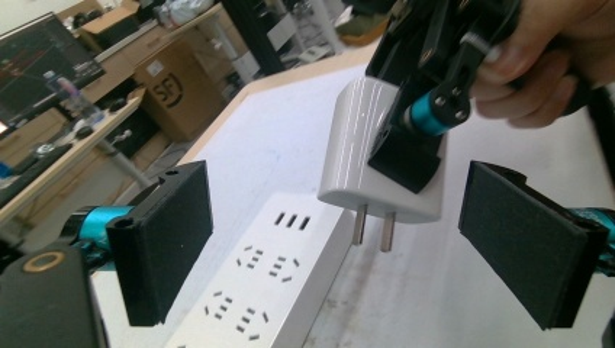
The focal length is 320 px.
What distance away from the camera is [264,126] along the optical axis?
519 mm

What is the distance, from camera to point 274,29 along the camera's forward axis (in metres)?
3.362

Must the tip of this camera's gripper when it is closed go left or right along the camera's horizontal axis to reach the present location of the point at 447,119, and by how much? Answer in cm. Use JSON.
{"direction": "right", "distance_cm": 3.9}

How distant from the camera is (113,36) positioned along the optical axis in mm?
3018

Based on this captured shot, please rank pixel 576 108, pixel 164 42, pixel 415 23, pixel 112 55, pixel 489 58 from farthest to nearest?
1. pixel 164 42
2. pixel 112 55
3. pixel 576 108
4. pixel 415 23
5. pixel 489 58

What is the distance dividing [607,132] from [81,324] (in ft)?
1.039

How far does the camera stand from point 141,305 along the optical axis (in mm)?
70

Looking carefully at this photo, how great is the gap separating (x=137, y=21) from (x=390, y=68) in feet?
12.387

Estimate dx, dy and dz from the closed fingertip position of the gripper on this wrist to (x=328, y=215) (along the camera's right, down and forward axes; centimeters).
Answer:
(0.7, 2.7, 13.6)

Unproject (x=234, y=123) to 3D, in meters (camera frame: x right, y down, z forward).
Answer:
(-0.137, -0.093, 0.596)

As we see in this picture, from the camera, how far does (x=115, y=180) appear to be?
2440 millimetres

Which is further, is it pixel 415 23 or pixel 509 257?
pixel 415 23

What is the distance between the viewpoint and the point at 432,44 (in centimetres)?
12.9

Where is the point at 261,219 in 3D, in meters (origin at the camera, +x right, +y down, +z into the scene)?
(-0.040, 0.042, 0.285)

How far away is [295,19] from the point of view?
3749 mm

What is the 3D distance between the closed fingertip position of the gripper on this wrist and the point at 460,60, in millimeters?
67

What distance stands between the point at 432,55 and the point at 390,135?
0.037 metres

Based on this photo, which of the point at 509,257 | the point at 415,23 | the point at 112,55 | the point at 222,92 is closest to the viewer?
the point at 509,257

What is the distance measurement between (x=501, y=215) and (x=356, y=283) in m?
0.160

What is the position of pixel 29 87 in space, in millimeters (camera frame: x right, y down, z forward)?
(-1410, -436, 1588)

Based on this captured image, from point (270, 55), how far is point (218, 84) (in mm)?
1975

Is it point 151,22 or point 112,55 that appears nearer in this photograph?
point 112,55

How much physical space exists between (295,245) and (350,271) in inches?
1.81

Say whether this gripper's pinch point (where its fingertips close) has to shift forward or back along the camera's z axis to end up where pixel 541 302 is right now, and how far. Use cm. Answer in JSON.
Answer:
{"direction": "back", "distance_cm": 4.2}

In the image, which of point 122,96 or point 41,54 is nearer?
point 41,54

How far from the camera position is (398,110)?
4.96 inches

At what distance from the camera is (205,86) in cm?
326.4
